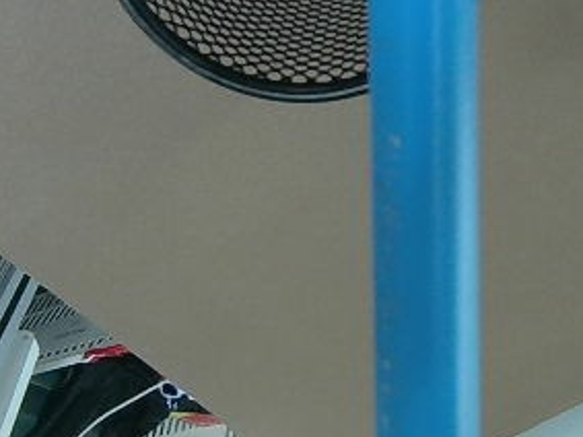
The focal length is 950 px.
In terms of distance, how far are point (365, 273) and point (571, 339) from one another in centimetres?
9.7

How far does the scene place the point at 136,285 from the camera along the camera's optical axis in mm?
427

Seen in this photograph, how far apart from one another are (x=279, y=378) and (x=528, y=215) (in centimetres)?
14.7

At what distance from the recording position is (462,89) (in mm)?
114

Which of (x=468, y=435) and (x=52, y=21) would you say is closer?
(x=468, y=435)

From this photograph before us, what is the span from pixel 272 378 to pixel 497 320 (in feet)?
0.365

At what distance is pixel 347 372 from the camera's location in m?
0.445

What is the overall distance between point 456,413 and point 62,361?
54.47 inches

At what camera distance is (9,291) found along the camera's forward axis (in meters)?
1.278

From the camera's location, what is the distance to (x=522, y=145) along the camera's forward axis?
360 millimetres

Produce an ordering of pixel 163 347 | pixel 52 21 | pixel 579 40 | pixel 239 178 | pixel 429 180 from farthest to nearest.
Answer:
pixel 163 347
pixel 239 178
pixel 52 21
pixel 579 40
pixel 429 180

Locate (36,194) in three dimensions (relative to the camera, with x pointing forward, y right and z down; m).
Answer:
(0.403, -0.106, -0.010)

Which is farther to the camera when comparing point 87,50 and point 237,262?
point 237,262

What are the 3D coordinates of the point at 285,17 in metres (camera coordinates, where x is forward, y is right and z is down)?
(0.270, -0.002, -0.057)

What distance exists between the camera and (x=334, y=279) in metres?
0.412

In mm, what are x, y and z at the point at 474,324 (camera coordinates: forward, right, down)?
(121, 24, 14)

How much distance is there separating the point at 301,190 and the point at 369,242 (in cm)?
3.8

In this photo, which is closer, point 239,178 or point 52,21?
point 52,21

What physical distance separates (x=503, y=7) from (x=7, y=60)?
186 mm

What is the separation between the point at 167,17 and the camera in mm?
243

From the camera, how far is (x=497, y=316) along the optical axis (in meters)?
0.412

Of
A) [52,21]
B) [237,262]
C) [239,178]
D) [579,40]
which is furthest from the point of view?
[237,262]

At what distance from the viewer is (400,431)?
0.400 feet
